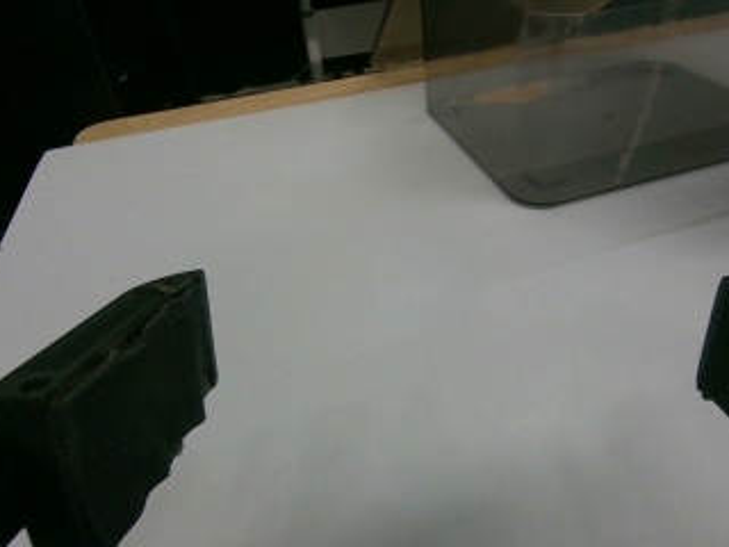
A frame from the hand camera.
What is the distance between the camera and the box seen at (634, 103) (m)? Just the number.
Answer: 0.235
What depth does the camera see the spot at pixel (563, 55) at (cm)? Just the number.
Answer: 21.2
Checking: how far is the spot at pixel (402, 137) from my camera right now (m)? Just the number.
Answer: 0.345
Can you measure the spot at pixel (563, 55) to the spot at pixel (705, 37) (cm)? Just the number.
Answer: 7.7
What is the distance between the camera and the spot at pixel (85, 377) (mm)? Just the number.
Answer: 64
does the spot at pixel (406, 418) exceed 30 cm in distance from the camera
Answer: no
